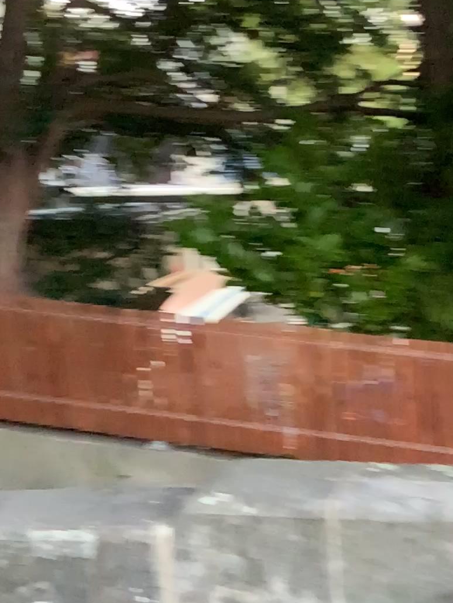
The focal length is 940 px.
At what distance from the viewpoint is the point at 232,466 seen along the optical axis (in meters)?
2.73

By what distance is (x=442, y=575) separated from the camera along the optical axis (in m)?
2.23

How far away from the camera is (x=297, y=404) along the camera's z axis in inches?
109

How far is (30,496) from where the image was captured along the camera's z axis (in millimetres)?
2898

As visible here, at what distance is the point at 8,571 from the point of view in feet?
8.44

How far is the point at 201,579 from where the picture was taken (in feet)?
7.92

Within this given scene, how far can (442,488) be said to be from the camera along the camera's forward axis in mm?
2266

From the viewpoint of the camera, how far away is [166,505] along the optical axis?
2.49m

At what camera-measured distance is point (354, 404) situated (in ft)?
8.90
